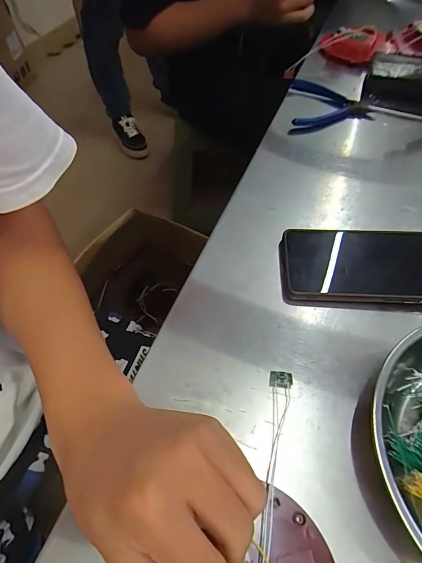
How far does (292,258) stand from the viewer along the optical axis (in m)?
0.33

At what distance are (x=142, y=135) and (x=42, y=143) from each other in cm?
162.5

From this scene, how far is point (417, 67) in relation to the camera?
518mm

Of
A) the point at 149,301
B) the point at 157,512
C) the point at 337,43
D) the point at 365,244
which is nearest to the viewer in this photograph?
the point at 157,512

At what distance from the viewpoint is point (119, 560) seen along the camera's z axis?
18.1 centimetres

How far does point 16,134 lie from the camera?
210mm

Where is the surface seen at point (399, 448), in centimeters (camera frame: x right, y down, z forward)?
(13.0, 11.5, 24.1)

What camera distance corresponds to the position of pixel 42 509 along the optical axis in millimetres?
426

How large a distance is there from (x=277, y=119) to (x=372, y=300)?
28.1 cm

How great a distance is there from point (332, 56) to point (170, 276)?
69.6cm

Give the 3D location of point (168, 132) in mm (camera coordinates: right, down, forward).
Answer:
(-209, -725, 1699)

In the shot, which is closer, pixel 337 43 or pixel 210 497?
pixel 210 497

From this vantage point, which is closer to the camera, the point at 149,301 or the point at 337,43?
the point at 337,43

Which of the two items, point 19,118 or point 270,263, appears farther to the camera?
point 270,263

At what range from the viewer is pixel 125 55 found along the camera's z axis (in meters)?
1.60

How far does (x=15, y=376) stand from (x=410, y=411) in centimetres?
34.5

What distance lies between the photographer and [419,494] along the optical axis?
22.4cm

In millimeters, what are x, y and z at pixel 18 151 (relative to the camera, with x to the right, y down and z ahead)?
(-119, -80, 216)

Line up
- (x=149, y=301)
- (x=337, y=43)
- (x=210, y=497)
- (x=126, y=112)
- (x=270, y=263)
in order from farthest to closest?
(x=126, y=112), (x=149, y=301), (x=337, y=43), (x=270, y=263), (x=210, y=497)

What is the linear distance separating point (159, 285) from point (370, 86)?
785mm

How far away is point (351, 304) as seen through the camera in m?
0.32

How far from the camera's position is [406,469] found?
23.7 cm

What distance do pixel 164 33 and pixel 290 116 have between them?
18.69 inches
